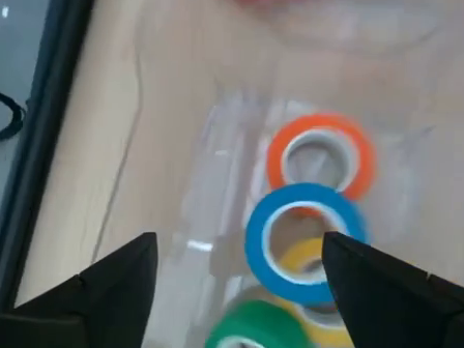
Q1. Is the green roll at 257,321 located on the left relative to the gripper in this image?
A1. no

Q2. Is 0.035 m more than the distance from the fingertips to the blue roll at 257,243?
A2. no

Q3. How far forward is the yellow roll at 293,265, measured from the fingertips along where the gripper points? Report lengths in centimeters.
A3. 5.7 cm

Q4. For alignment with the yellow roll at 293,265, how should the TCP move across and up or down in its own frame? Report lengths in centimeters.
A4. 3.6 cm right, then 4.7 cm down

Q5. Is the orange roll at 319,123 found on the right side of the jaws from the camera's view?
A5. yes

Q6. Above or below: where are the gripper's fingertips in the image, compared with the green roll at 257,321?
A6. above

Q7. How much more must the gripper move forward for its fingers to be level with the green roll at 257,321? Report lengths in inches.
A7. 1.9 in

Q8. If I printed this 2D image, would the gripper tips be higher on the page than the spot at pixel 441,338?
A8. yes

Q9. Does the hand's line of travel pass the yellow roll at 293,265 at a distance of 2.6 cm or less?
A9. no

